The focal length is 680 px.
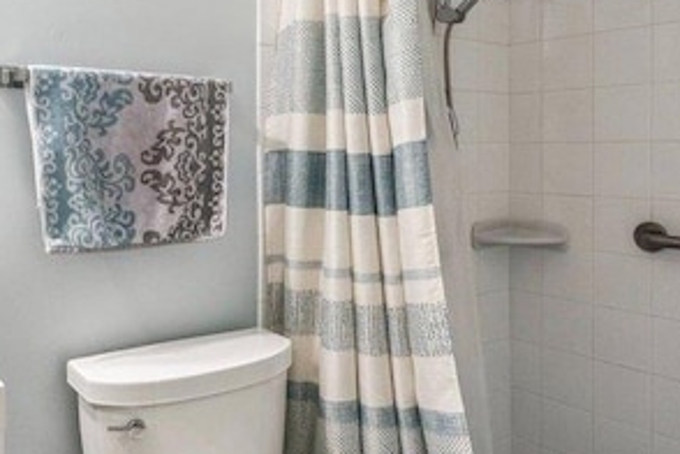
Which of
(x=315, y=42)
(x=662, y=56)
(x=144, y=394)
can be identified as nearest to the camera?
(x=144, y=394)

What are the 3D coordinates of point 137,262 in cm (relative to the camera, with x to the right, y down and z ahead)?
(-43, 8, 140)

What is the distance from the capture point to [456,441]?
4.48 feet

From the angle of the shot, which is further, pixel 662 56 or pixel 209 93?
pixel 662 56

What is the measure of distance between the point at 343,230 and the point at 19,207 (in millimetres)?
659

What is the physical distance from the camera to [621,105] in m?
2.00

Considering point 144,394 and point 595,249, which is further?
point 595,249

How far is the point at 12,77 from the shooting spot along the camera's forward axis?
3.83 ft

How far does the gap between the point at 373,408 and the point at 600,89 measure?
1.16 metres

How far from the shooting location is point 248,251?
1.60m

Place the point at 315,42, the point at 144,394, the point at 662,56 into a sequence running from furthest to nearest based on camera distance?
1. the point at 662,56
2. the point at 315,42
3. the point at 144,394

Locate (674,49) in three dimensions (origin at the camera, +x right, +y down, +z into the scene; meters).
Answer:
(0.83, -0.46, 1.88)

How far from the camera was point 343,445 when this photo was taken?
1.47m

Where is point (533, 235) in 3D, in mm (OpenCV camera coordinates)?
(537, 13, 2121)

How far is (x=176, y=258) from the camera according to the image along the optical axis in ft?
4.81

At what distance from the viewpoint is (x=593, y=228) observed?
6.83 ft

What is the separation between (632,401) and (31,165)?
1678 millimetres

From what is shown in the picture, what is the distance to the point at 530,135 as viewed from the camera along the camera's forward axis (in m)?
2.20

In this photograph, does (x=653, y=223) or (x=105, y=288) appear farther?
(x=653, y=223)

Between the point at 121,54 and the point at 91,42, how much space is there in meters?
0.07

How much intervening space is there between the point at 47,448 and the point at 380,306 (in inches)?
28.3

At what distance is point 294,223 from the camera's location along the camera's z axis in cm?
153

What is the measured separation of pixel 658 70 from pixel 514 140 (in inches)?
17.5
